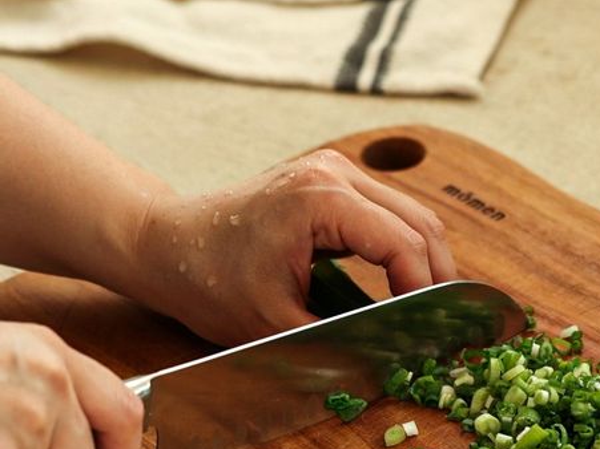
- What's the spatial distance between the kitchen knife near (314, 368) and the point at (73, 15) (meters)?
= 0.413
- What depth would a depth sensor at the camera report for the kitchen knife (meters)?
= 0.942
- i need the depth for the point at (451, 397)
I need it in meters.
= 0.958
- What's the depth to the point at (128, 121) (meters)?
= 1.209
